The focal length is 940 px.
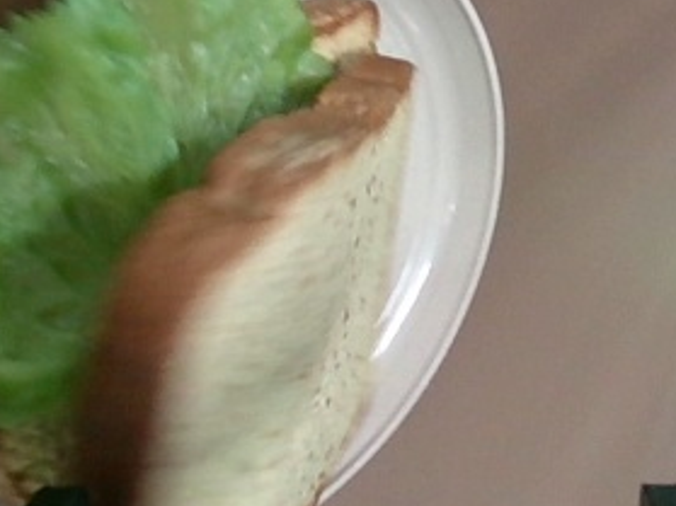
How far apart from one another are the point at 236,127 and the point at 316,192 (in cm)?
4.8

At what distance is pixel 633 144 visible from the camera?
1.483 ft

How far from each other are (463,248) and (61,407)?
0.601 ft

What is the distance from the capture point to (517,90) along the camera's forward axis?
1.203 feet

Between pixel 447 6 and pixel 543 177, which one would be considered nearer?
pixel 447 6

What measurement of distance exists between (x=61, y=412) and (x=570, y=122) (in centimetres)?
27.8

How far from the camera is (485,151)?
32.6 centimetres

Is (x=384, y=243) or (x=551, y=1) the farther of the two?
(x=551, y=1)

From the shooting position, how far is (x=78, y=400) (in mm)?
165

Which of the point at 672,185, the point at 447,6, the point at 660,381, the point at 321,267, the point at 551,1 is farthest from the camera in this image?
the point at 660,381

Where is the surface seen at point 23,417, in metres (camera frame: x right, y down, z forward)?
(-0.060, 0.031, 0.191)

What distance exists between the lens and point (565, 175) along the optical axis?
417mm

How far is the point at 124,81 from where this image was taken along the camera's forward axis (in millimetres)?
181

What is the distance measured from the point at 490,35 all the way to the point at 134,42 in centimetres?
19.1

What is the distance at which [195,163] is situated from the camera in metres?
0.201

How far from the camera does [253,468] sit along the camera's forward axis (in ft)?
0.588

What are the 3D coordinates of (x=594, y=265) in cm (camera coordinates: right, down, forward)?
(13.0, 0.6, 46.7)

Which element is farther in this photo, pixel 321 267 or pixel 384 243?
pixel 384 243

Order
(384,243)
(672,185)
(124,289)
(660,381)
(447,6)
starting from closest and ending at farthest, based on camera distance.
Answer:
1. (124,289)
2. (384,243)
3. (447,6)
4. (672,185)
5. (660,381)

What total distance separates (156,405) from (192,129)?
0.066 metres

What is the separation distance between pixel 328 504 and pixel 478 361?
9.2 cm

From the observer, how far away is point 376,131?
0.190 m

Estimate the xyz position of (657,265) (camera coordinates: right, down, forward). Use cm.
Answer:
(18.1, 0.7, 52.1)
